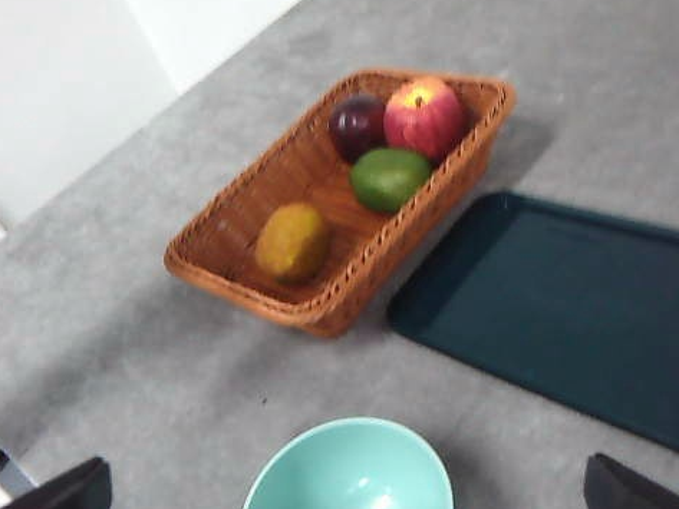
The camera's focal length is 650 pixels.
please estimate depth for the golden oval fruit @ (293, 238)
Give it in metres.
0.513 m.
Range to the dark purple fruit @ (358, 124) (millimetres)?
579 mm.
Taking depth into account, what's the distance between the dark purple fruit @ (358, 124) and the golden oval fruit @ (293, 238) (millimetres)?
139 mm.
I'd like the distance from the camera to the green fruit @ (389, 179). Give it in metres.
0.524 m.
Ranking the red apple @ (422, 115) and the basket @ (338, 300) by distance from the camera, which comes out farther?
The red apple.
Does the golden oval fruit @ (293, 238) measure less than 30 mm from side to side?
No.
